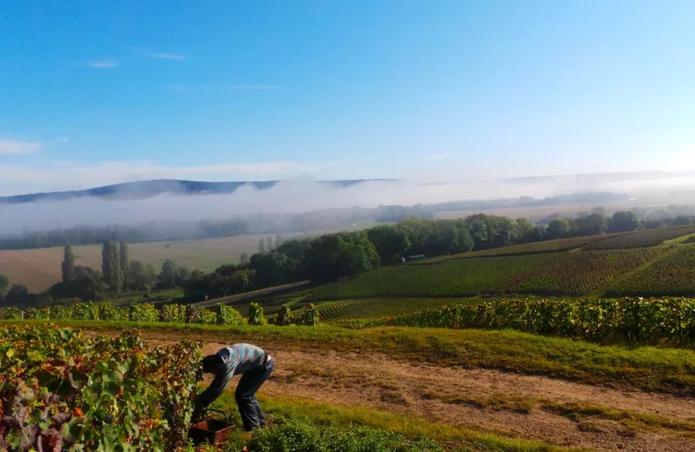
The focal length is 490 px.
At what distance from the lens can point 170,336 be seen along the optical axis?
1891cm

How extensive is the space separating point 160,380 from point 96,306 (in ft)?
98.4

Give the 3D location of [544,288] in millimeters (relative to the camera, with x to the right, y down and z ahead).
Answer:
(25126, 7931, 62531)

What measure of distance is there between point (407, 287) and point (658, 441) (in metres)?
68.1

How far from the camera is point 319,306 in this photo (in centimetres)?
7319

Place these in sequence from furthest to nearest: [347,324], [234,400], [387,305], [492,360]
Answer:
[387,305]
[347,324]
[492,360]
[234,400]

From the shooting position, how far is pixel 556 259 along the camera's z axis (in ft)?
254

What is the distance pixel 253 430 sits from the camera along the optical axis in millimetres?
7891

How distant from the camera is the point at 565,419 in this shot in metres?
9.42

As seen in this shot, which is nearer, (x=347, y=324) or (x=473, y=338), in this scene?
(x=473, y=338)

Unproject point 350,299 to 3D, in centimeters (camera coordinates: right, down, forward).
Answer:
(48, 1157, 7719)

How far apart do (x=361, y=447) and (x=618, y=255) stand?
7286cm

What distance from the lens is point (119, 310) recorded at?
3166cm

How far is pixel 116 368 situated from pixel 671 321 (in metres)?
16.2

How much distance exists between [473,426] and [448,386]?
7.92 feet

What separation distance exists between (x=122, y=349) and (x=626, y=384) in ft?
35.2

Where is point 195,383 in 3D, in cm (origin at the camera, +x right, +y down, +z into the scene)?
(-219, 227, 705)

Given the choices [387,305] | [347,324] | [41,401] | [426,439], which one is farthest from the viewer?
[387,305]

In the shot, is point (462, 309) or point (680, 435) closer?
point (680, 435)

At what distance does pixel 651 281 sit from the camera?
52.7m

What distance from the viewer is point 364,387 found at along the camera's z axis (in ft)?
38.7

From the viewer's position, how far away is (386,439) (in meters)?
7.41
